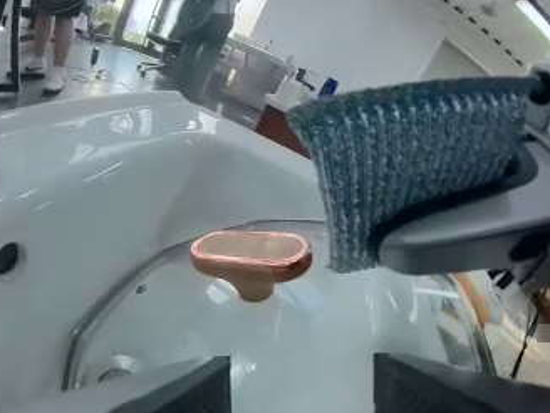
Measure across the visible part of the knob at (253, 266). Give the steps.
Real size ≈ 6.4 cm
Edges: (193, 266), (311, 266)
Size in the image = 311 − 193 = 118 px
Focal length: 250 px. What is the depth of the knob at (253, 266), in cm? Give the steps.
Depth = focal length × real size ÷ size in the image = 250 × 6.4 ÷ 118 = 13.6 cm
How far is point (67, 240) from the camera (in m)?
0.149
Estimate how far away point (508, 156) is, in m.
0.101
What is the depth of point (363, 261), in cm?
11.6
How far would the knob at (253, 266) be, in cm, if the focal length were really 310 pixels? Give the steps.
Depth = focal length × real size ÷ size in the image = 310 × 6.4 ÷ 118 = 16.8 cm
